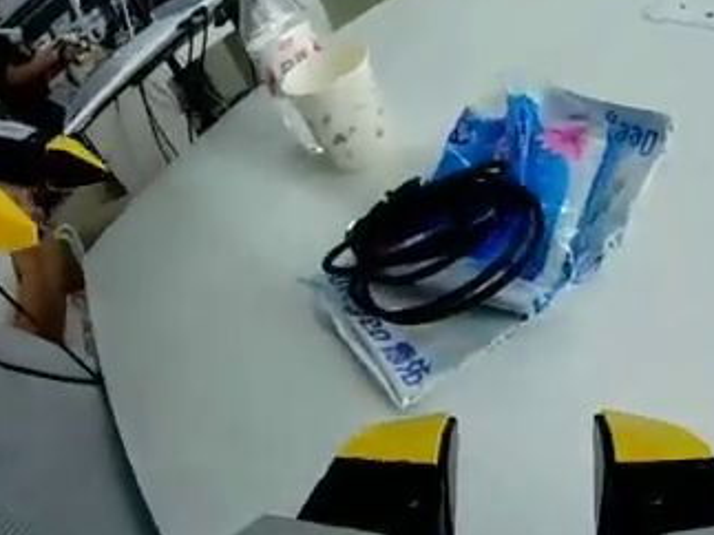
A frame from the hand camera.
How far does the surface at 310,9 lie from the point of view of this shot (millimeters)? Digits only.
1871
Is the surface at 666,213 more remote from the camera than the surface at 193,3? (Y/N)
N
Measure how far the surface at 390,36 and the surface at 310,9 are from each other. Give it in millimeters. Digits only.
1595
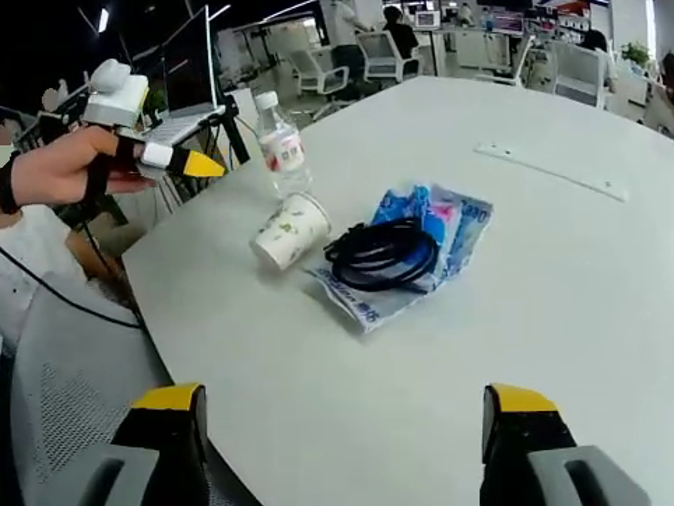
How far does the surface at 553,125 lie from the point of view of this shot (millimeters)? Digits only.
513
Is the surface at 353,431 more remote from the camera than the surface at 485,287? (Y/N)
N
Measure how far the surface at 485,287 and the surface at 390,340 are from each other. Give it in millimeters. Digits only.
112
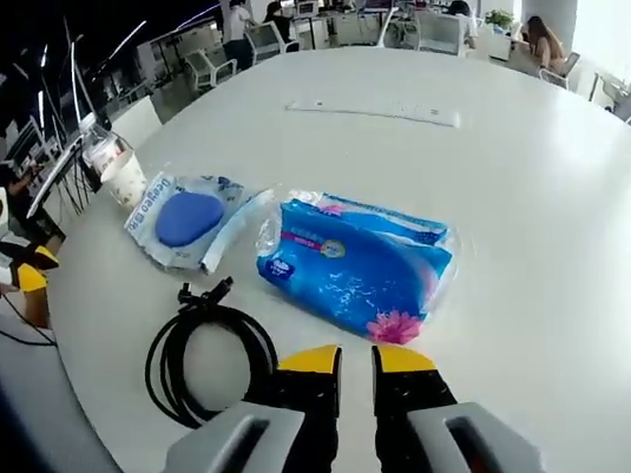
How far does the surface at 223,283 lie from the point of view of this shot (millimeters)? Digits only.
186
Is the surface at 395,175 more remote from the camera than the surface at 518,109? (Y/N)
N
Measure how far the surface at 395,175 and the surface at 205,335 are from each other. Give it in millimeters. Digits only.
239
